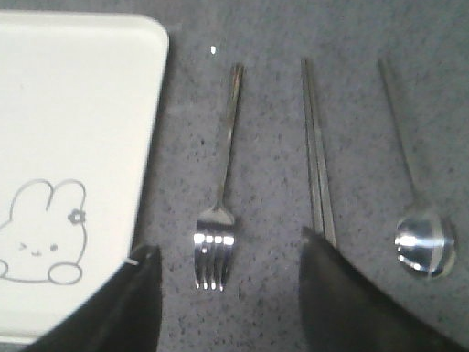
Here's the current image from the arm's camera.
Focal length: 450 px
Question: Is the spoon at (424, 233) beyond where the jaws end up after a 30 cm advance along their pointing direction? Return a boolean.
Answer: false

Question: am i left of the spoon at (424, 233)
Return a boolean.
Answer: true

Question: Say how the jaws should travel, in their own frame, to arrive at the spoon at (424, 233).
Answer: right by 12.3 cm, down by 7.8 cm, forward by 15.4 cm

